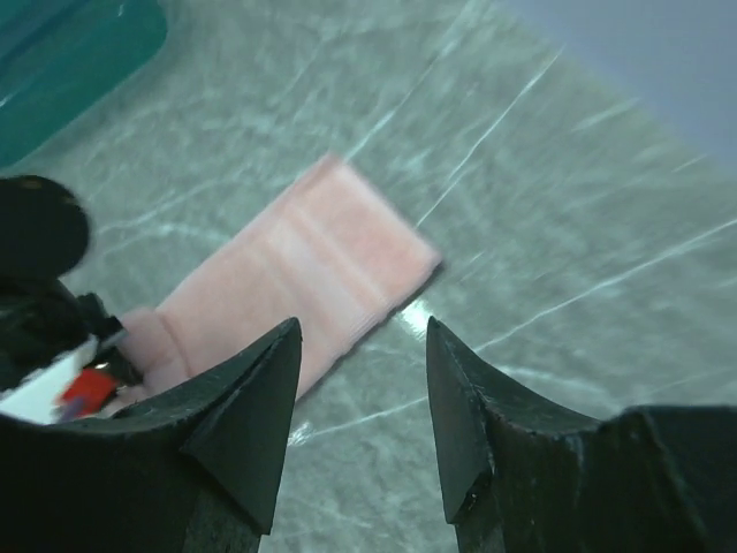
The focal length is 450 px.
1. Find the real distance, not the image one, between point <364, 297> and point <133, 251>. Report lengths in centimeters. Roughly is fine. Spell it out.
twenty-seven centimetres
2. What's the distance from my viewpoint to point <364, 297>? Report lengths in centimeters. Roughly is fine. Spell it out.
forty-three centimetres
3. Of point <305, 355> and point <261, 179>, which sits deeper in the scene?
point <261, 179>
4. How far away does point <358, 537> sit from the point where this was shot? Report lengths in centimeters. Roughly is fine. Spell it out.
thirty-seven centimetres
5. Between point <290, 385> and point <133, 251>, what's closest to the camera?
point <290, 385>
